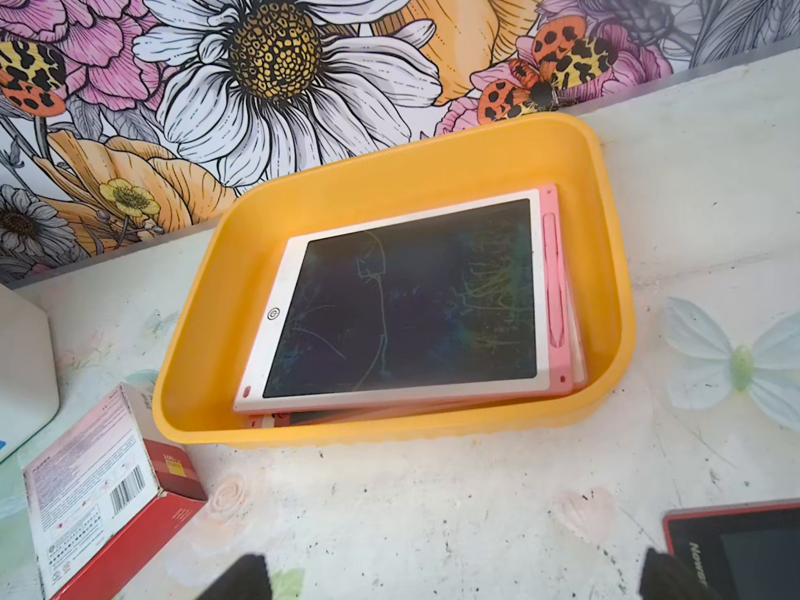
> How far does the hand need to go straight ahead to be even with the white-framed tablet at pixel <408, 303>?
10.9 inches
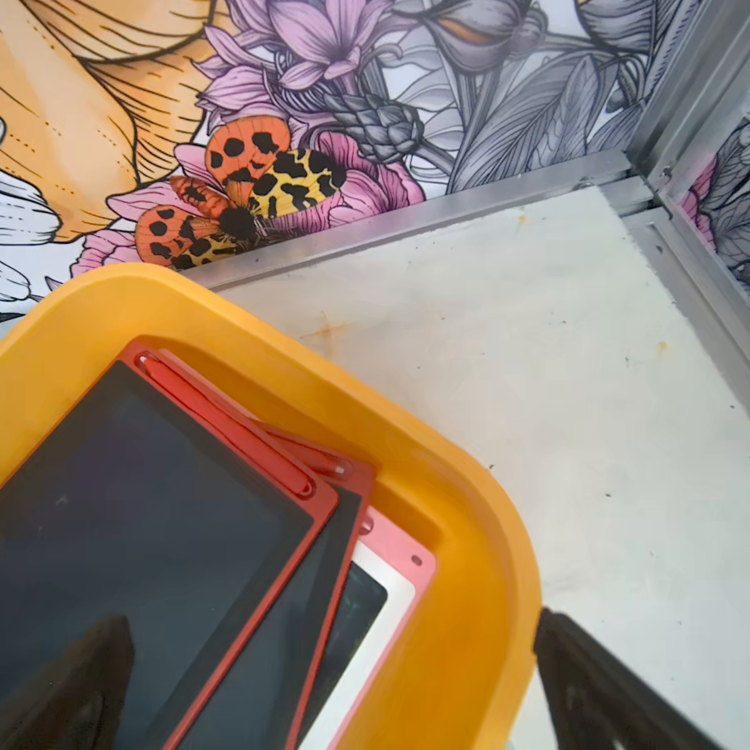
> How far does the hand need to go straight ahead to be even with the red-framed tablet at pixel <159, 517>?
3.9 inches
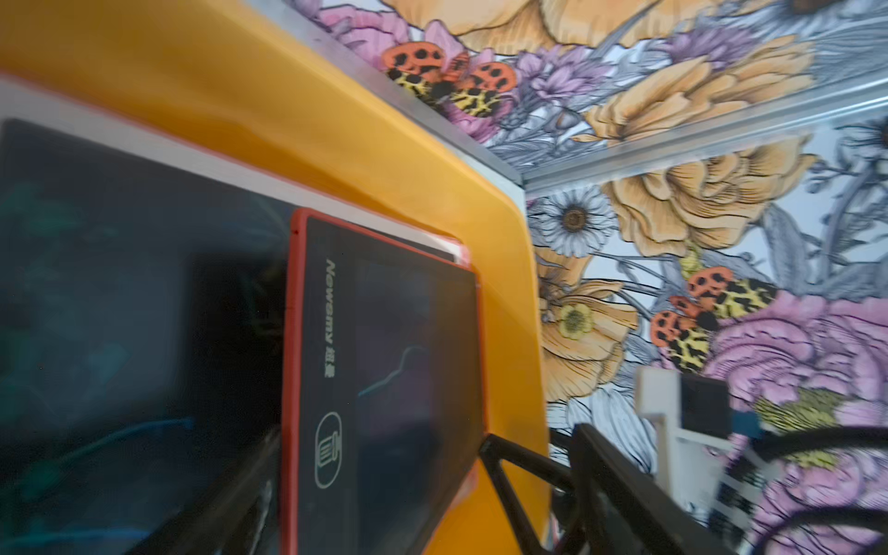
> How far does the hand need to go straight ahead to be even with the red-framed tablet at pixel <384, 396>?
1.5 inches
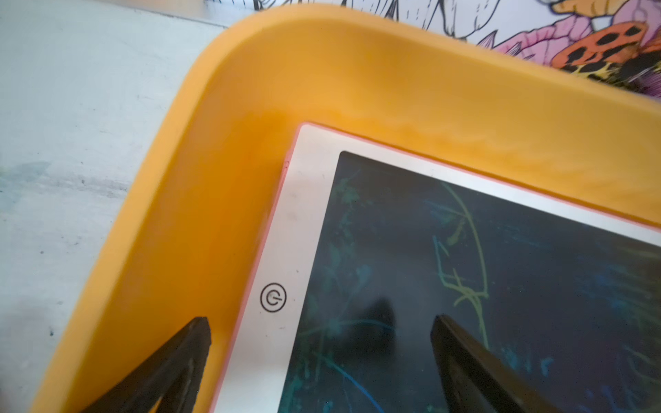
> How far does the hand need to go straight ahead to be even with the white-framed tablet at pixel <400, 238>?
1.8 inches
